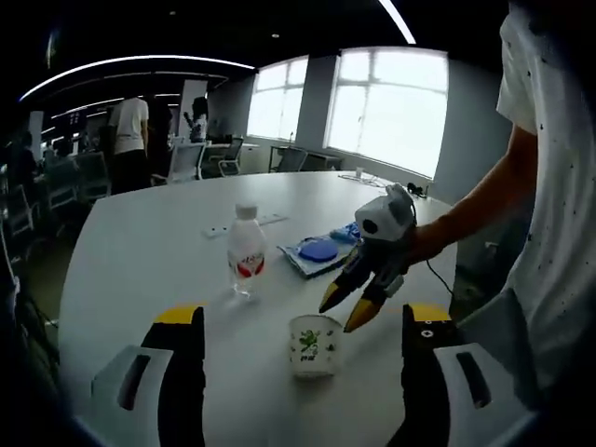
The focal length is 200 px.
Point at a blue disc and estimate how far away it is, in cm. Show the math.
Location: (321, 250)
Edges: (300, 250), (337, 250)
Apparent size = 337 − 300 = 37 px
Actual size ≈ 9.8 cm
Depth = focal length × actual size ÷ apparent size = 200 × 9.8 ÷ 37 = 53.0 cm
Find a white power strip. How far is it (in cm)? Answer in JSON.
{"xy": [214, 232], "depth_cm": 51.5}
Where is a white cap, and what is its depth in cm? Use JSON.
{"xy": [245, 209], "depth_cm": 26.4}
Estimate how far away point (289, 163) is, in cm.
170.9
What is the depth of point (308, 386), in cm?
19.5
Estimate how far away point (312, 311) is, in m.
0.327
